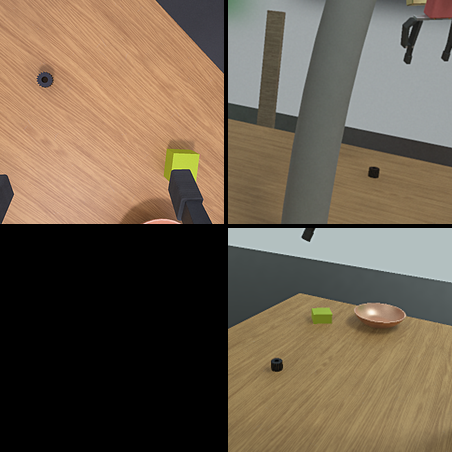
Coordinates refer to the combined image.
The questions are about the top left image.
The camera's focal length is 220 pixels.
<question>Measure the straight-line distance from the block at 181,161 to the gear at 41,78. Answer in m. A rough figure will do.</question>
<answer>Roughly 0.28 m in a straight line.</answer>
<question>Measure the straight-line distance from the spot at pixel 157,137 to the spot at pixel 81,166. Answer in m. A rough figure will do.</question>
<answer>Roughly 0.15 m in a straight line.</answer>
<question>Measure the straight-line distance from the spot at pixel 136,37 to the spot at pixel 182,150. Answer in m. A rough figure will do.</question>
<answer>Roughly 0.23 m in a straight line.</answer>
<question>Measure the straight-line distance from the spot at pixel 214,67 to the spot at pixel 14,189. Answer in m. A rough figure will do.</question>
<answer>Roughly 0.43 m in a straight line.</answer>
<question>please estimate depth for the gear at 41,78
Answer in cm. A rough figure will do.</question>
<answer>About 36 cm from the camera.</answer>
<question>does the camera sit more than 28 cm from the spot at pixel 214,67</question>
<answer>Yes.</answer>
